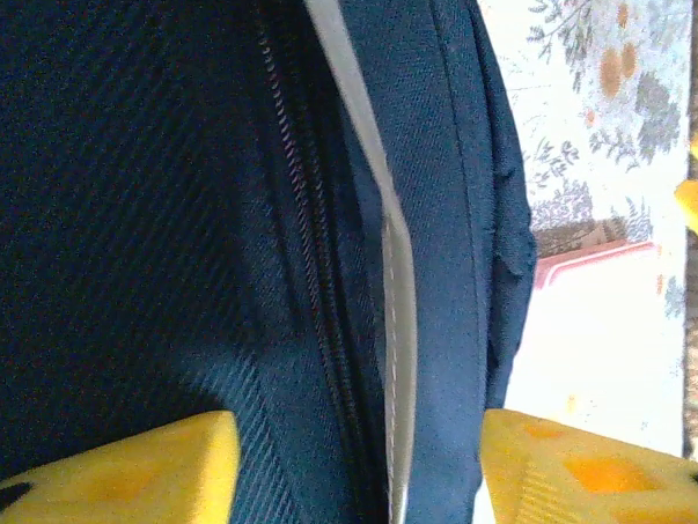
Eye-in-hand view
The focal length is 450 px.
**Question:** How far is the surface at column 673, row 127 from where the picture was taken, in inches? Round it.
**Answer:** 19 in

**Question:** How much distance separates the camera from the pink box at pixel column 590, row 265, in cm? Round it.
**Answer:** 39 cm

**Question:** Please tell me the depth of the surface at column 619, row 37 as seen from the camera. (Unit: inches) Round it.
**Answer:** 15 in

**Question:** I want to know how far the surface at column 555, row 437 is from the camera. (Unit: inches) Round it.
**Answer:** 3 in

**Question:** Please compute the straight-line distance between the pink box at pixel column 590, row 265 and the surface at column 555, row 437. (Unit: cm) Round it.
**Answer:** 36 cm

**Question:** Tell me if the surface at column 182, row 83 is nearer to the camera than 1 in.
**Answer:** no

